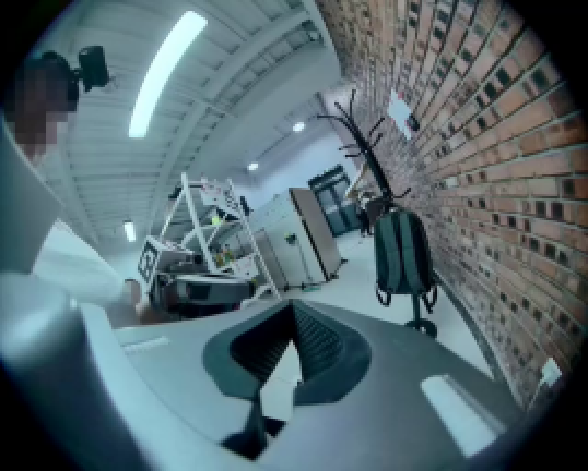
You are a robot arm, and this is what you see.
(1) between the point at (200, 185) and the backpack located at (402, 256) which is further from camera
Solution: The point at (200, 185).
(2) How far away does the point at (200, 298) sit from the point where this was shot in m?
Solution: Roughly 0.14 m.
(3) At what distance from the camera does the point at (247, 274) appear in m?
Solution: Roughly 1.40 m.
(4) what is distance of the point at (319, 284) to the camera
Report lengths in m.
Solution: Roughly 2.45 m.
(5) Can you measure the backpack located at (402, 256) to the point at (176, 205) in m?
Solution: Roughly 1.95 m.
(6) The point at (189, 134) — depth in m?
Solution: Roughly 1.23 m.
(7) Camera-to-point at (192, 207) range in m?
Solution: Roughly 1.07 m.
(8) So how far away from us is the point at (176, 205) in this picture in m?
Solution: Roughly 1.22 m.
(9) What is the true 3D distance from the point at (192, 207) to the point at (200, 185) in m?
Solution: Roughly 0.35 m.
